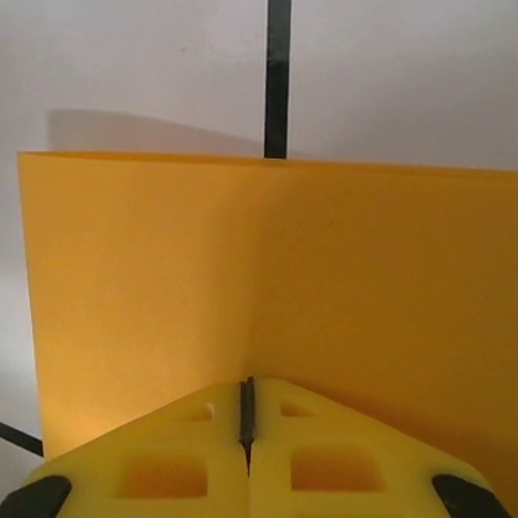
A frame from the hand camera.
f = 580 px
Question: What offset, measured in the gripper's frame, separates the fingertips from the paper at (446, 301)? No need to be exact.
Answer: 2 centimeters to the right, 3 centimeters up and 1 centimeter back

